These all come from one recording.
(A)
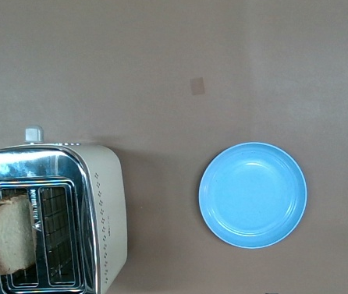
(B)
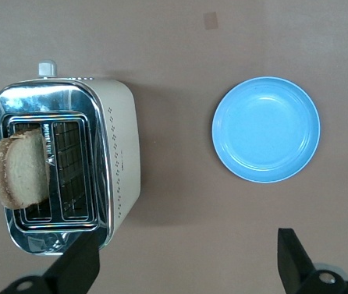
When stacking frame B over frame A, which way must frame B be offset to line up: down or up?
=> down
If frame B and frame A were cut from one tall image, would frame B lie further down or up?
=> down
